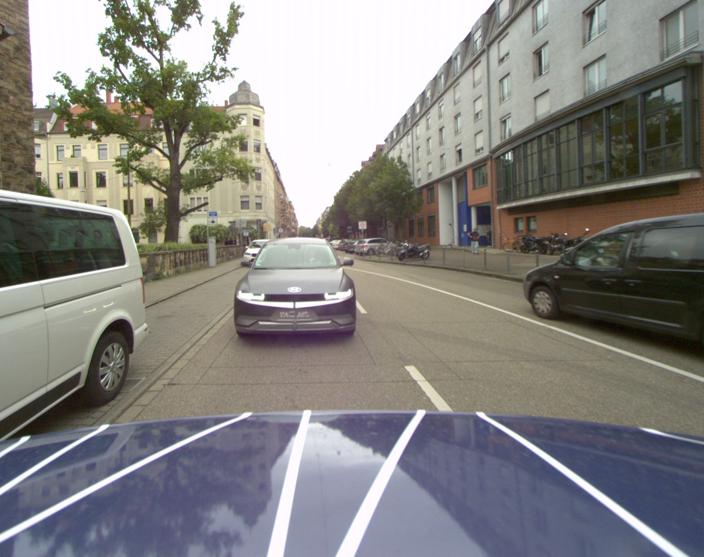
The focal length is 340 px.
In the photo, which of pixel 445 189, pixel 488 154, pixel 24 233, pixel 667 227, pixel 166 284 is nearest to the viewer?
pixel 24 233

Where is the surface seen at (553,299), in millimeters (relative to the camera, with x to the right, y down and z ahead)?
(3557, 335, 6720)

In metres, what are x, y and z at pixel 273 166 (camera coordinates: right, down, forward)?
(-14.67, -20.53, 58.65)

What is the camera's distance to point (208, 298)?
9573mm

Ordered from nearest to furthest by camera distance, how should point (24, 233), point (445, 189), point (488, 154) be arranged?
point (24, 233) < point (488, 154) < point (445, 189)

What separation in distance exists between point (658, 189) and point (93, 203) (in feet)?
167

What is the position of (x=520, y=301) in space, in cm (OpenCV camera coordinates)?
(431, 54, 964)

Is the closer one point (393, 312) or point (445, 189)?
point (393, 312)

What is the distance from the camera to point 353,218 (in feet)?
196

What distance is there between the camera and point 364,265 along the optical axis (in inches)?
840

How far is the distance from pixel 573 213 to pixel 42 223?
2226 centimetres

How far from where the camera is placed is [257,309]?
4748 mm

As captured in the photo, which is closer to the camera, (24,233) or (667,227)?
(24,233)

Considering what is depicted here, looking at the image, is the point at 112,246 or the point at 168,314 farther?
the point at 168,314

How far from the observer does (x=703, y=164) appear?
44.0ft

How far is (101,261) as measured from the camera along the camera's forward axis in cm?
305

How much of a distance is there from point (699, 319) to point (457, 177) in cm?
3142

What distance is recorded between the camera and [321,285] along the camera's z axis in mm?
5273

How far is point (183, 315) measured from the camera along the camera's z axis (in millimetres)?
7411

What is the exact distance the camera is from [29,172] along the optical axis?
32.3ft

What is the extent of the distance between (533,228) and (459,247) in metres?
8.47

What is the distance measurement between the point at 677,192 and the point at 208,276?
19023mm

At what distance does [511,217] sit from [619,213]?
8.10 meters
